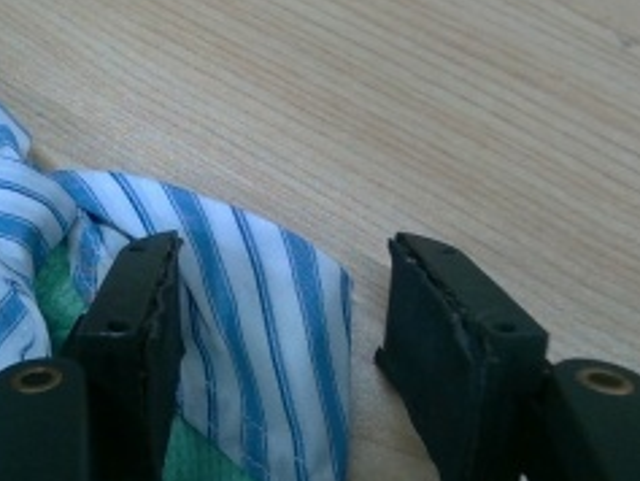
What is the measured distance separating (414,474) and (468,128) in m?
0.070

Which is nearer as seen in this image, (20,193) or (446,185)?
(20,193)

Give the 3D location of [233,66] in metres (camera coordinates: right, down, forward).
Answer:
(-0.020, -0.040, 0.132)

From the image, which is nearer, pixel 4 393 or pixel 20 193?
pixel 4 393

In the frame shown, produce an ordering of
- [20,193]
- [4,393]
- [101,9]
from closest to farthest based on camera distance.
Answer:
[4,393] < [20,193] < [101,9]

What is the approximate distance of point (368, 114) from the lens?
5.07 inches

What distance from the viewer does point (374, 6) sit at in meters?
0.138

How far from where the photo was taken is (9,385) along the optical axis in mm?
60

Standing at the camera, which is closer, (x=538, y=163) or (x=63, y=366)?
(x=63, y=366)

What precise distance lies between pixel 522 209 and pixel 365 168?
0.032 meters

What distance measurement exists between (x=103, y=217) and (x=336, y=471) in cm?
5.8

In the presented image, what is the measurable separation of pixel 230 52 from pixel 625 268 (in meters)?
0.092

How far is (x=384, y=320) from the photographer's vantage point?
114 mm

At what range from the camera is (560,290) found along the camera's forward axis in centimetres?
11.7

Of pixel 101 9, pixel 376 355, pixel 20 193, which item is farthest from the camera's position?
pixel 101 9

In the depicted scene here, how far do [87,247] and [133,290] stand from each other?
0.023 m

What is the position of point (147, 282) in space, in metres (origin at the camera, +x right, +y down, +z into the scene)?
(-0.023, 0.006, 0.076)

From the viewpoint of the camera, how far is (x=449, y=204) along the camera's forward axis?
12.2 centimetres

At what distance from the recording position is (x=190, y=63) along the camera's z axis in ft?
0.435

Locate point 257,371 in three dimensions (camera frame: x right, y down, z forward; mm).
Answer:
(-10, 22, 96)

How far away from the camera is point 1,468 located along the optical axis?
0.049 m

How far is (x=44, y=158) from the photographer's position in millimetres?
124
